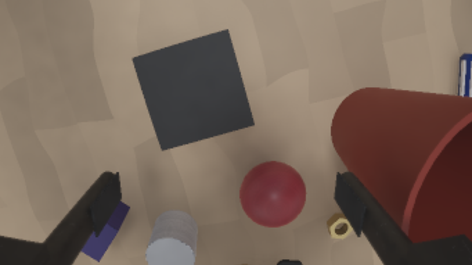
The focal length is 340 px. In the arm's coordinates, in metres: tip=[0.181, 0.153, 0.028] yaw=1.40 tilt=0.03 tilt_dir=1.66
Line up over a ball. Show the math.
Ball: at (273, 194)
Where the gripper would land: (223, 131)
Gap right in the picture ≈ 0.026 m
Gap up in the picture ≈ -0.026 m
Picture right, in the arm's axes = (cos(yaw), sin(yaw)) = (cos(1.40), sin(1.40)) = (0.170, 0.985)
Picture up, in the arm's axes = (-sin(yaw), cos(yaw)) = (-0.985, 0.170)
Move = gap right · picture right + gap up · picture up = 0.026 · (0.170, 0.985) + (-0.026) · (-0.985, 0.170) = (0.030, 0.021) m
Goal = tip + move = (0.181, 0.153) + (0.030, 0.021) = (0.211, 0.174) m
Distance to move = √(0.030² + 0.021²) = 0.037 m
Already lined up (within 0.02 m)? 0.037 ≥ 0.02, so no
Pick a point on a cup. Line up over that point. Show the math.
Cup: at (463, 178)
Where the gripper would land: (223, 131)
Gap right in the picture ≈ 0.124 m
Gap up in the picture ≈ -0.011 m
Picture right, in the arm's axes = (cos(yaw), sin(yaw)) = (cos(1.40), sin(1.40)) = (0.170, 0.985)
Picture up, in the arm's axes = (-sin(yaw), cos(yaw)) = (-0.985, 0.170)
Move = gap right · picture right + gap up · picture up = 0.124 · (0.170, 0.985) + (-0.011) · (-0.985, 0.170) = (0.032, 0.120) m
Goal = tip + move = (0.181, 0.153) + (0.032, 0.120) = (0.213, 0.273) m
Distance to move = √(0.032² + 0.120²) = 0.124 m
Already lined up (within 0.02 m)? 0.124 ≥ 0.02, so no
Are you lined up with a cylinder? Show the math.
Cylinder: at (173, 243)
Where the gripper would land: (223, 131)
Gap right in the picture ≈ -0.030 m
Gap up in the picture ≈ -0.059 m
Picture right, in the arm's axes = (cos(yaw), sin(yaw)) = (cos(1.40), sin(1.40)) = (0.170, 0.985)
Picture up, in the arm's axes = (-sin(yaw), cos(yaw)) = (-0.985, 0.170)
Move = gap right · picture right + gap up · picture up = -0.030 · (0.170, 0.985) + (-0.059) · (-0.985, 0.170) = (0.053, -0.040) m
Goal = tip + move = (0.181, 0.153) + (0.053, -0.040) = (0.234, 0.113) m
Distance to move = √(0.053² + (-0.040)²) = 0.066 m
Lined up (within 0.02 m)? 0.066 ≥ 0.02, so no
